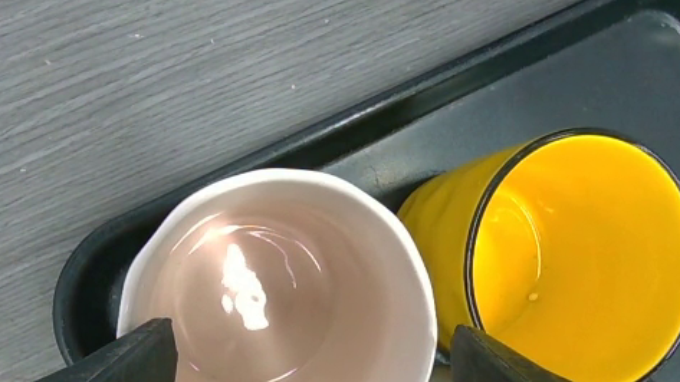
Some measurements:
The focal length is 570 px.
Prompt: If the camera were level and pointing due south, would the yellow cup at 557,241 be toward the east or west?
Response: west

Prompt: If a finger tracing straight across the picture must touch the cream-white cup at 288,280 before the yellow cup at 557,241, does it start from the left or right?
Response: left

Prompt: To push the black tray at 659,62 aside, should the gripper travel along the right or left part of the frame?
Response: right

